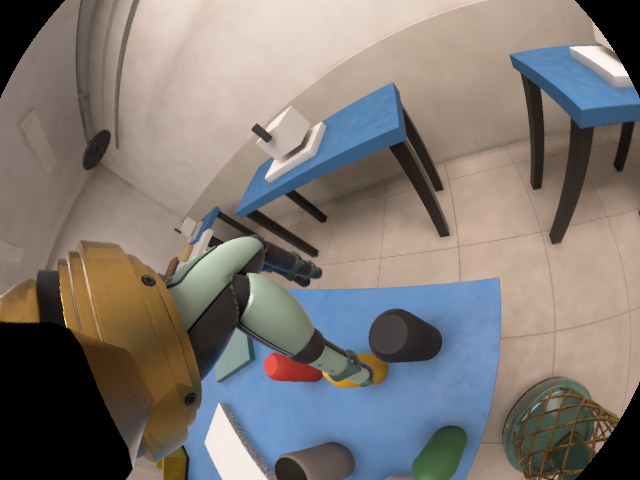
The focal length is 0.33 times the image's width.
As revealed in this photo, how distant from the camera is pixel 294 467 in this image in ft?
0.67

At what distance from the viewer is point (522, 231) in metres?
0.73

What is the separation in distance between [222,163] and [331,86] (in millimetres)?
1486

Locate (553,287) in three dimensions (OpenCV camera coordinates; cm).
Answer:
(105.7, 21.5, 51.0)

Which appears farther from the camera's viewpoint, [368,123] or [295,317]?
[368,123]

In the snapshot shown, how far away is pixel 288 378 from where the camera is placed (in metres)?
0.30

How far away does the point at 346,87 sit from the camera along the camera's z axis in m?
1.00

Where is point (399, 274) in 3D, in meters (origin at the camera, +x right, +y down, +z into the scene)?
(0.467, 0.203, 1.169)

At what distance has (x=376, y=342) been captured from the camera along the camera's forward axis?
0.615 feet

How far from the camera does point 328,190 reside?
191.2 cm

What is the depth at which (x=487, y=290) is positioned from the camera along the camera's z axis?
0.24m

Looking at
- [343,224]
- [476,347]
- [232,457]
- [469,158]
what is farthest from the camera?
[343,224]

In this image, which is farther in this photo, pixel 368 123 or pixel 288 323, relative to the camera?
pixel 368 123

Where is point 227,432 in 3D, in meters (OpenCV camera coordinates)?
(-0.264, 0.550, 0.381)

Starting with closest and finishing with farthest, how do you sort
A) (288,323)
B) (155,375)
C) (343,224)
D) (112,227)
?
(155,375)
(288,323)
(343,224)
(112,227)

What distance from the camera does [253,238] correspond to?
0.11m

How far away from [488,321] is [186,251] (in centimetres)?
240.2

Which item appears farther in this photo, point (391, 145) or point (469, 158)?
point (469, 158)

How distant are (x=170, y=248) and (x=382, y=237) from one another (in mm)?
3806

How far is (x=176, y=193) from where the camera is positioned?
277.4 cm

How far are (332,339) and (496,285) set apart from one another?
0.31 m

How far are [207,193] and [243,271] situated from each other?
277.3cm

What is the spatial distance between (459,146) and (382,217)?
773mm
